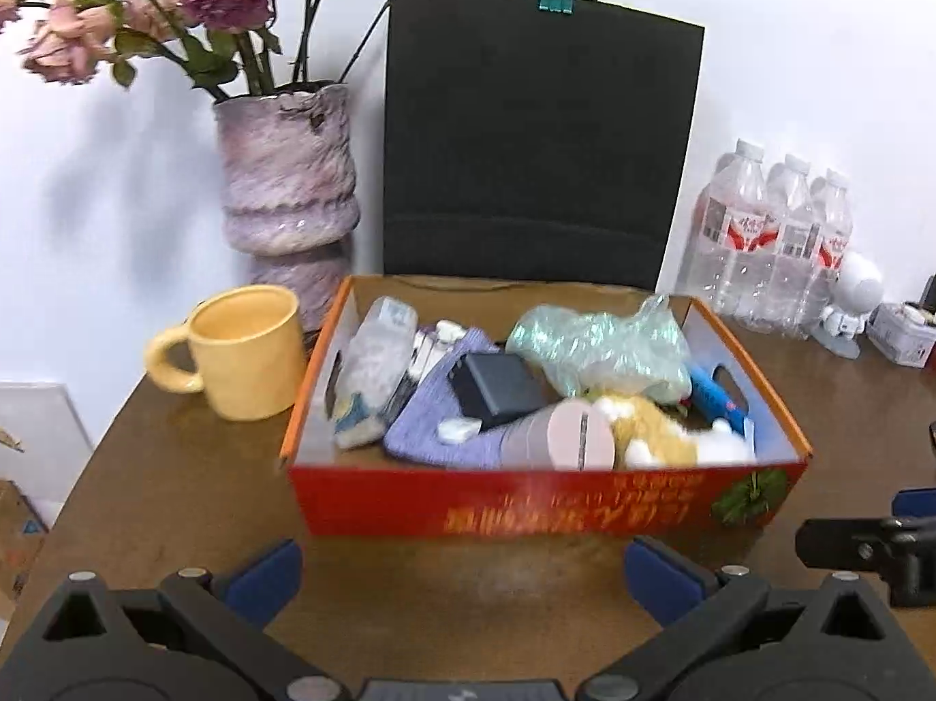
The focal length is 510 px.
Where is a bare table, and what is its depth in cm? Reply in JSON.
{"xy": [184, 503], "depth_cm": 31.7}
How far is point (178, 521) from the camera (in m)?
0.305
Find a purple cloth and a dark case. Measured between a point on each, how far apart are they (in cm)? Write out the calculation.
Purple cloth: pixel (430, 408), depth ≈ 34.6 cm
Dark case: pixel (498, 390), depth ≈ 34.5 cm
Difference across the image ≈ 4.8 cm
Depth difference = 34.6 − 34.5 = 0.1 cm
Straight-line distance = √(difference across the image² + depth difference²) = √(4.8² + 0.1²) = 4.8 cm
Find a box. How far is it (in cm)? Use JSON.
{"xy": [539, 503], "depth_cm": 28.4}
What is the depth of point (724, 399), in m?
0.356
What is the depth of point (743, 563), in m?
0.300
